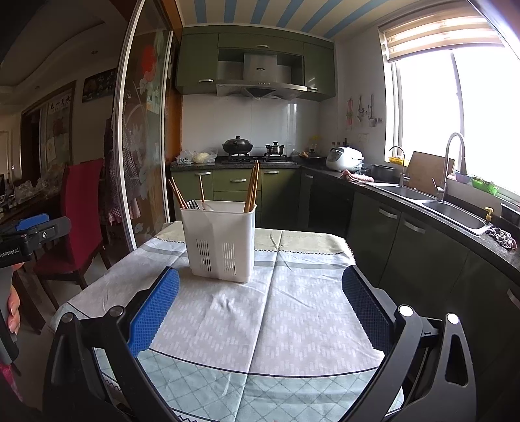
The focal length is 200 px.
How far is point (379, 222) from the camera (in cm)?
90.8
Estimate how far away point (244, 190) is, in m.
1.925
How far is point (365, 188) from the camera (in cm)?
100.4
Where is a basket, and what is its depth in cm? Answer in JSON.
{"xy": [219, 236], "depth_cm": 36.5}
